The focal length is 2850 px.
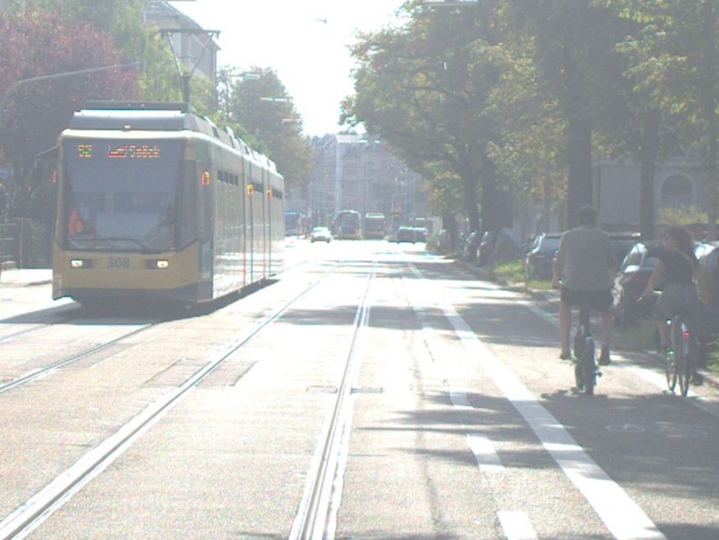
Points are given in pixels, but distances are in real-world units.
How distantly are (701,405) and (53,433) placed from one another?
8.34 metres

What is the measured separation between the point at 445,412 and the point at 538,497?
703 centimetres

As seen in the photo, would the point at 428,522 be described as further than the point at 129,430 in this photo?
No

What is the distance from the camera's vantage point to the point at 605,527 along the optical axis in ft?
48.8

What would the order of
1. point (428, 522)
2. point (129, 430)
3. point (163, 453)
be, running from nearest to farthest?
1. point (428, 522)
2. point (163, 453)
3. point (129, 430)

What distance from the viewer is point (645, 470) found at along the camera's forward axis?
1881 centimetres

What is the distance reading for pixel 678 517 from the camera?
51.0 feet

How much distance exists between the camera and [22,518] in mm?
14771

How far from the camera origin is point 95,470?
1777cm

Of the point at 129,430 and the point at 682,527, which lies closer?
the point at 682,527

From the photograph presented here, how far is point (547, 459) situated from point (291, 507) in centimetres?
398

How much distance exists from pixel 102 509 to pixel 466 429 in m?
6.57

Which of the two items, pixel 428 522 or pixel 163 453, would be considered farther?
pixel 163 453

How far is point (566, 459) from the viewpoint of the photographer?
63.3 ft

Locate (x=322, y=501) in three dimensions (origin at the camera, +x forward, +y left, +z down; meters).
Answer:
(16.14, 0.21, 1.30)

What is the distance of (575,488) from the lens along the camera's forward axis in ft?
56.0

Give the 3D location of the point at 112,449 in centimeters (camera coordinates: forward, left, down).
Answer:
(1918, 167, 121)

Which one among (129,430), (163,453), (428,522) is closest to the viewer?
(428,522)

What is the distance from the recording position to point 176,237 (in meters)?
45.4

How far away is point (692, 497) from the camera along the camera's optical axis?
16.8m

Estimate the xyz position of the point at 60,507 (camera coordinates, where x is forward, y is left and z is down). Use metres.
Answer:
(15.48, 1.63, 1.29)

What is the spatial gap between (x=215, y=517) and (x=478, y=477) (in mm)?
2990

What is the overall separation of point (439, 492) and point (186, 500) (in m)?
1.57
